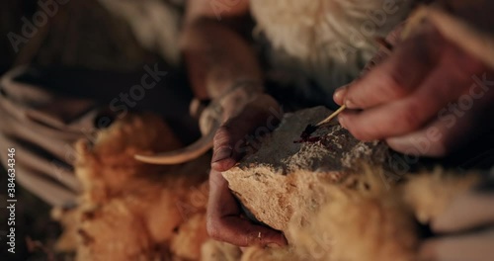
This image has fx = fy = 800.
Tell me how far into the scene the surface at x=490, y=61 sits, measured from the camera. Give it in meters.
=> The surface at x=490, y=61 lies at roughly 0.614 m from the camera.
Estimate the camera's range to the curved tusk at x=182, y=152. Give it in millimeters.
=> Looking through the camera, the curved tusk at x=182, y=152 is about 914 mm away.
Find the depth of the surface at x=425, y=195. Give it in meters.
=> The surface at x=425, y=195 lies at roughly 0.628 m from the camera.
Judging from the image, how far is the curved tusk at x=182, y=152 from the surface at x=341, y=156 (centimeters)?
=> distance from the curved tusk at x=182, y=152 to the surface at x=341, y=156 is roughly 24.4 cm
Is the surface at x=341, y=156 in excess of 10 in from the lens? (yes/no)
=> yes
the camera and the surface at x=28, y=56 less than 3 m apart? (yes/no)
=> yes
